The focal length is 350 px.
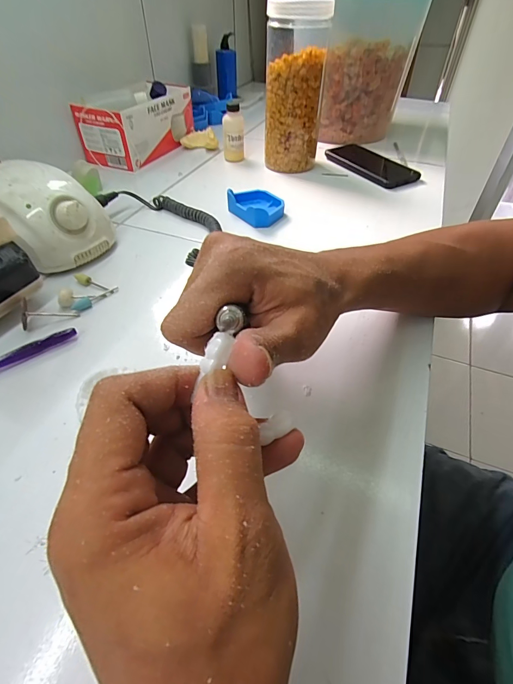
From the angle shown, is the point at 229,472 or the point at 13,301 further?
the point at 13,301

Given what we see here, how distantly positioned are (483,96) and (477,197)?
1.137 feet

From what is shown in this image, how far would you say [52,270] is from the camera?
377 millimetres

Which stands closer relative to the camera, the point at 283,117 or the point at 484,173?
the point at 283,117

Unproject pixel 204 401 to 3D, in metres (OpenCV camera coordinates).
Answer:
(-0.020, 0.023, 0.137)

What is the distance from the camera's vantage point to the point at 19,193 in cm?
35.7

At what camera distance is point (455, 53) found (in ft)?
5.132

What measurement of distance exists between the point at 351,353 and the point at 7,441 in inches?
11.00

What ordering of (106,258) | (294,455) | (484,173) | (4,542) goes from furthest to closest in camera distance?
(484,173)
(106,258)
(4,542)
(294,455)

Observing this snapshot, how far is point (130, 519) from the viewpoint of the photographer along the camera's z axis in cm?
11.2

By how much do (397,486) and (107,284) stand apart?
1.091 feet

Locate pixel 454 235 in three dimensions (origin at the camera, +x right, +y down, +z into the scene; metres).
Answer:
(0.173, -0.093, 0.304)

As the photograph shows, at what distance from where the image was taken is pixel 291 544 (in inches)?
8.11

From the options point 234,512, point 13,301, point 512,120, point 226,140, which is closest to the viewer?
point 234,512

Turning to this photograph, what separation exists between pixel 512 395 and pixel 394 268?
4.579 feet

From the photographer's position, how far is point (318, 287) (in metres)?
0.202

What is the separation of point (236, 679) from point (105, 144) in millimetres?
682

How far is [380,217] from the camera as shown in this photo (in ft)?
1.683

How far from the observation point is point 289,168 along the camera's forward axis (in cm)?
58.5

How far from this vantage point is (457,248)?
291 millimetres

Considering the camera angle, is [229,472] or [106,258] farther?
[106,258]

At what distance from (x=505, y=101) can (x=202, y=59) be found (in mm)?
1019

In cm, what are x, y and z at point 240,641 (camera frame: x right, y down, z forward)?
(-0.5, 8.8, 10.2)
